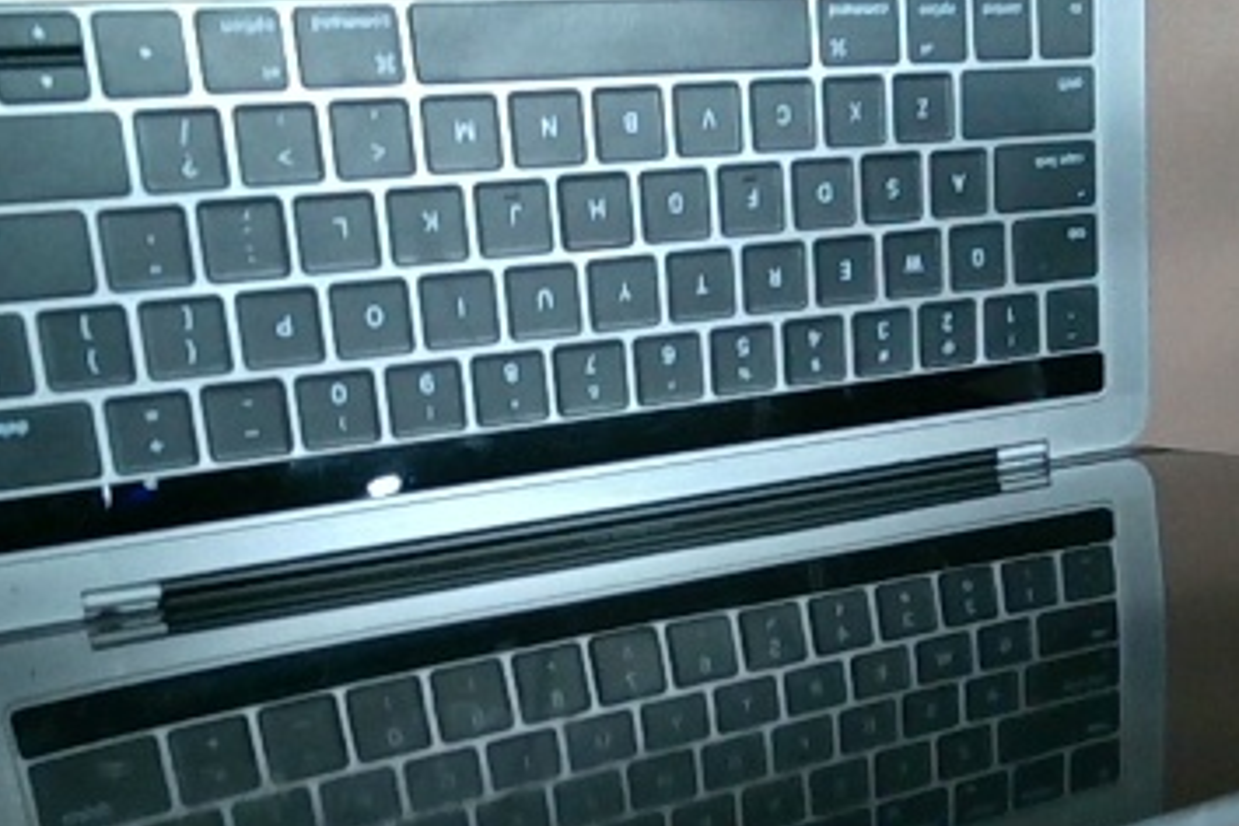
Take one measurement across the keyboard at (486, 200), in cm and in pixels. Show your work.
Real size: about 10.3 cm
Opposite edges: (482, 2), (492, 478)
Apparent size = sqrt((492 - 482)^2 + (478 - 2)^2) = 476 px
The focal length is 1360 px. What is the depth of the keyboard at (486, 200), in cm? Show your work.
Distance from the camera = focal length * real size / apparent size = 1360 * 10.3 / 476 = 29.4 cm
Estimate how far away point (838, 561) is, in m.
0.29
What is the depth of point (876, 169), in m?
0.33
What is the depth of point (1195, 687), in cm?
18.4
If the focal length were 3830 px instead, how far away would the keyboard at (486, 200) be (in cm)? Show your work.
Distance from the camera = focal length * real size / apparent size = 3830 * 10.3 / 476 = 82.9 cm
